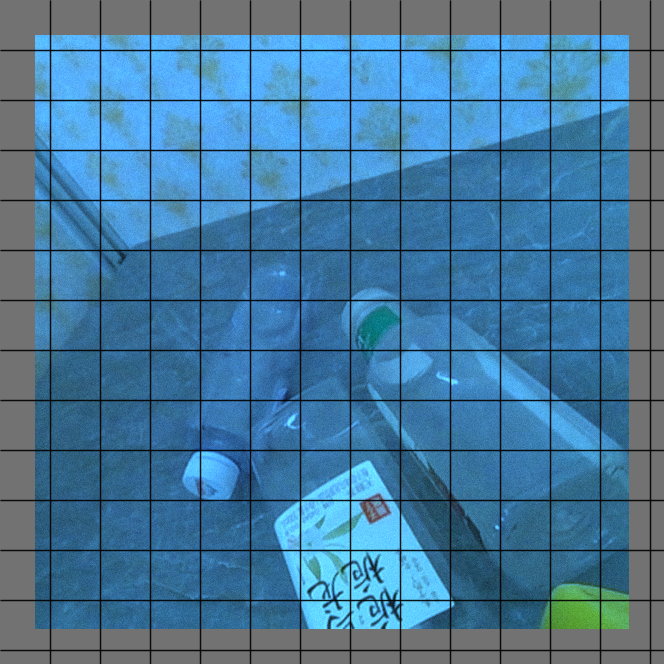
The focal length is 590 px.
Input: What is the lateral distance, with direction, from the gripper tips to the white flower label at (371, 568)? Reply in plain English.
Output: The left/right displacement of the white flower label at (371, 568) relative to the tool tip is 5.0 cm to the right.
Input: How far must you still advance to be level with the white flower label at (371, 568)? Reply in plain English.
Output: Measured along the approach axis, the fingertips are short of the white flower label at (371, 568) by 11.6 cm.
